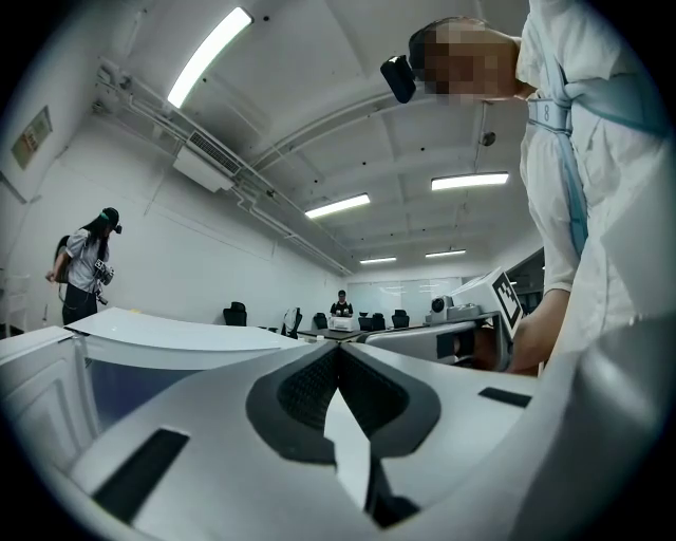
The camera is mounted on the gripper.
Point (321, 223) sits 180.0 inches from the camera.
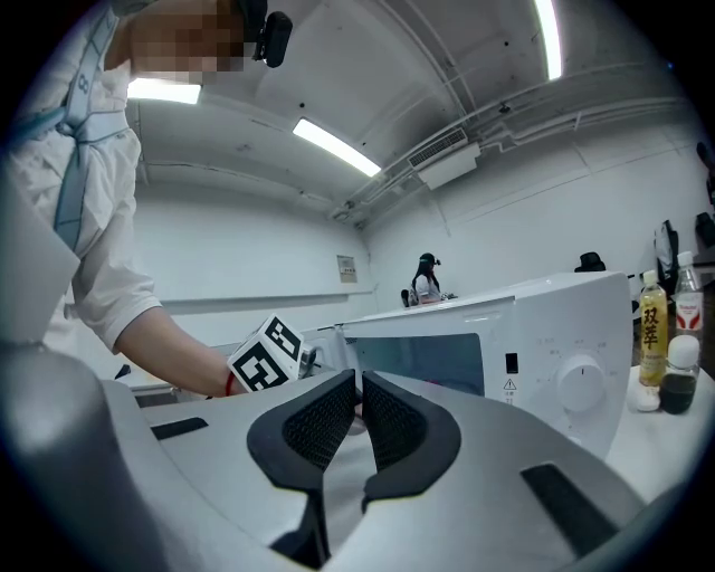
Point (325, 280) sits 108.9 inches from the camera.
